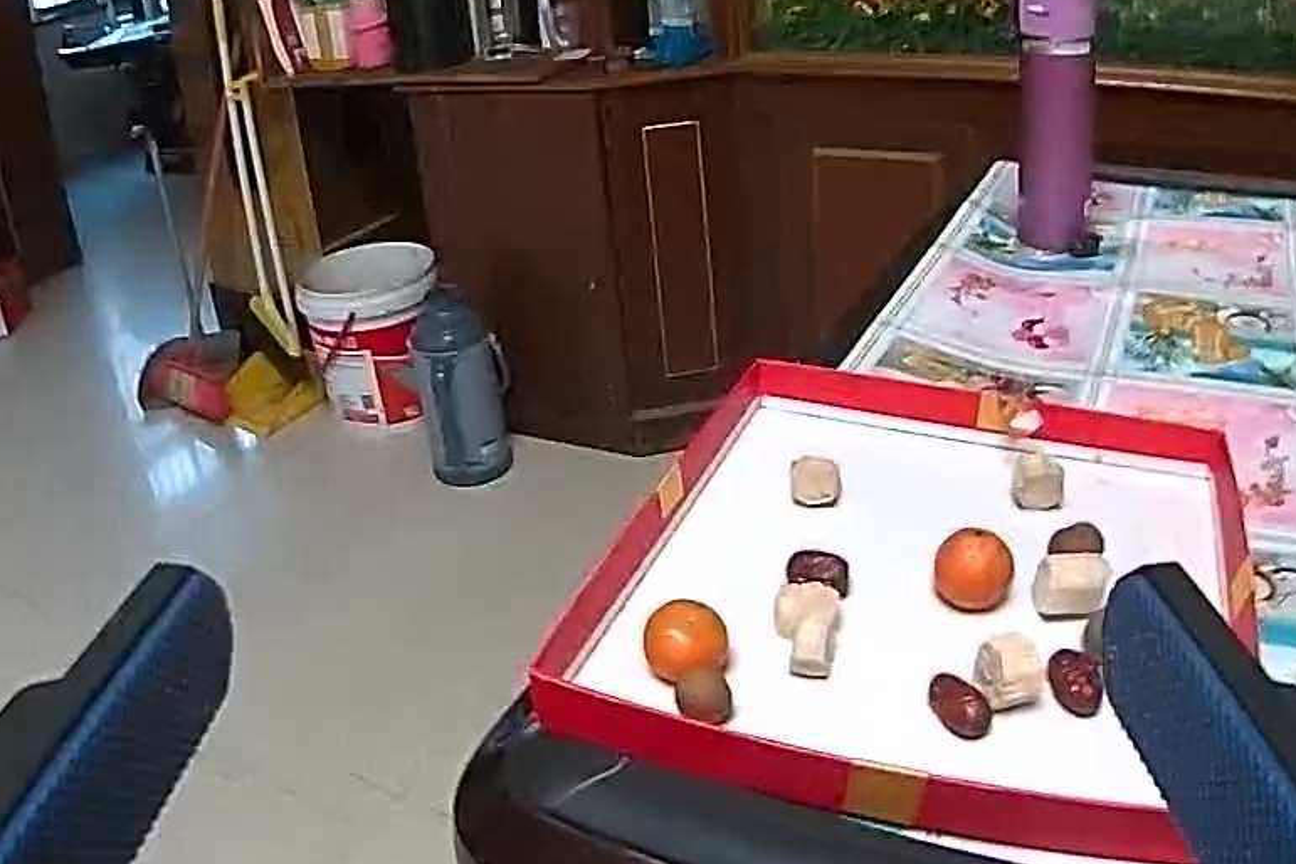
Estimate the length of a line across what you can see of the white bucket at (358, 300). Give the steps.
Real span ~ 38.3 cm
Opposite edges: (365, 244), (365, 426)
Span in pixels = 426 - 244 = 182 px
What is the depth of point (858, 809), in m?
0.305
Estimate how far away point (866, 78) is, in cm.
162.0
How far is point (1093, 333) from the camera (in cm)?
64.0
